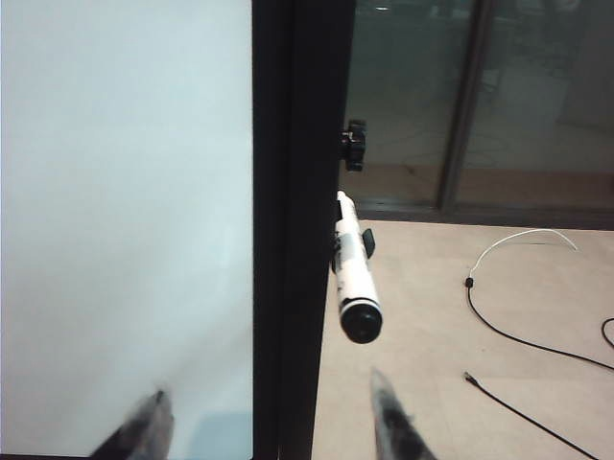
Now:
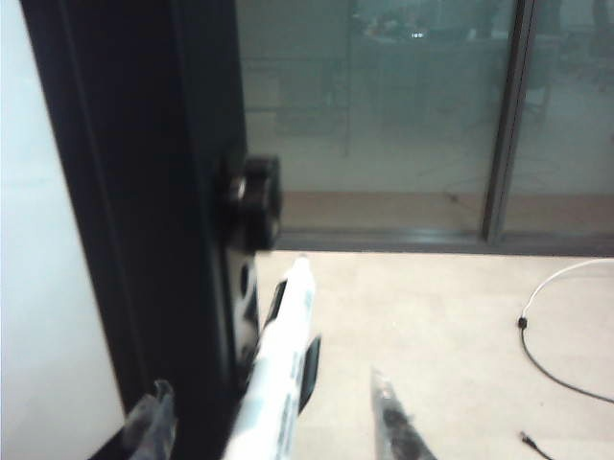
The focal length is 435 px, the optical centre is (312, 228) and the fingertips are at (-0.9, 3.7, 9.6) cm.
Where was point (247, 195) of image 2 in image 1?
[355, 139]
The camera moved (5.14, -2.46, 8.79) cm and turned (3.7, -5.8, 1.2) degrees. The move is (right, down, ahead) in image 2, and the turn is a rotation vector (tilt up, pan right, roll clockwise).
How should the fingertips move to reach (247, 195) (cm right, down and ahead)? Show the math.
Same point in image 1: (355, 139)
Lens distortion: small
Without the rotation = (355, 139) rotated by (-3.7, 5.8, -1.2) degrees = (398, 165)
Disparity in x = 398 - 247 = 151 px
Pixels from centre = 398 - 312 = 86 px
Depth = (focal length × move right - pixels from centre × move ahead) / disparity = (435 × 5.14 - 86 × 8.79) / 151 = (2235.9 - 755.94) / 151 = 1479.96 / 151 = 9.8 cm
Right of the camera = (x - centre x) × depth / focal length = (247 - 312) × 9.8 / 435 = -1.5 cm
Down from the camera = (y - centre y) × depth / focal length = (195 - 228) × 9.8 / 435 = -0.7 cm
Offset = (right, down, depth) - fingertips = (-1.5, -0.7, 9.8) - (-0.9, 3.7, 9.6) = (-0.6, -4.4, 0.2) cm
Would closing now pinch that exact spot? no
